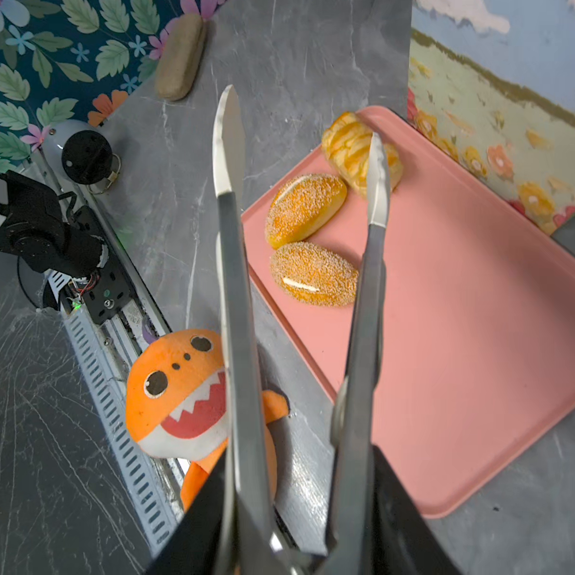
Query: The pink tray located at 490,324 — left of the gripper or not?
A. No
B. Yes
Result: A
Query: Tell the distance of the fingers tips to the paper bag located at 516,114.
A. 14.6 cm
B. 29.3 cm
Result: B
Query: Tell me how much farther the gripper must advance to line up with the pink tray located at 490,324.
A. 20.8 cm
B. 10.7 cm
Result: A
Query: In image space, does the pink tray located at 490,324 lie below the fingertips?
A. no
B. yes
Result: A
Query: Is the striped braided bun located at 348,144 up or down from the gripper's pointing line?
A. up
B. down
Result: A
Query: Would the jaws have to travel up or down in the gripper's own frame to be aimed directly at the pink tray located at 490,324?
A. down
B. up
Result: A
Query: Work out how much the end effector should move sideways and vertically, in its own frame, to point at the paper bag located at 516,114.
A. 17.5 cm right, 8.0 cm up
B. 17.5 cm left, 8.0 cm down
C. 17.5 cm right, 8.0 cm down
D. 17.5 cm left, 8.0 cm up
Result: A
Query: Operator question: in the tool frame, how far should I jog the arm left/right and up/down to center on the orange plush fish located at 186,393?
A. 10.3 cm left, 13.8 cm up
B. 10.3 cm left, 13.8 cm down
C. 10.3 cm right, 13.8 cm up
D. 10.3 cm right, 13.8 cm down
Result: B
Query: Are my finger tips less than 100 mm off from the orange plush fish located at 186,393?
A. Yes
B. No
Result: B
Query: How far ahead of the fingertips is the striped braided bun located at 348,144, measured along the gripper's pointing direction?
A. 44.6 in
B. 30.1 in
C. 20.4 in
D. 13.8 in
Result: D
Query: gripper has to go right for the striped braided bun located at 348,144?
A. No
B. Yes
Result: B
